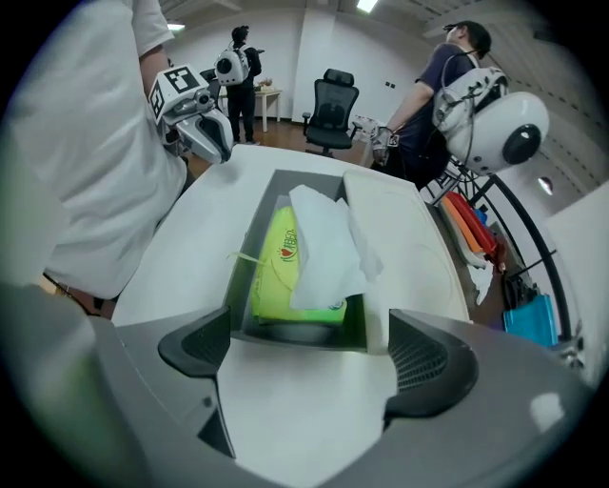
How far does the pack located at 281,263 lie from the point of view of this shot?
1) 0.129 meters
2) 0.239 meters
1) 0.129 meters
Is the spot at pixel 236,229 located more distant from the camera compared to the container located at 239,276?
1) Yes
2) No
1) Yes
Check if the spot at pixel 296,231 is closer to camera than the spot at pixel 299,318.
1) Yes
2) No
2) No
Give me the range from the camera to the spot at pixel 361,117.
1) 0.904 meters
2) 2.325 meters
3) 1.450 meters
2) 2.325 meters
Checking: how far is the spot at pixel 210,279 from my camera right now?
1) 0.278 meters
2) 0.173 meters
2) 0.173 meters
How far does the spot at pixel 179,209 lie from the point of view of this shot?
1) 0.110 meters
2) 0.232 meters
2) 0.232 meters
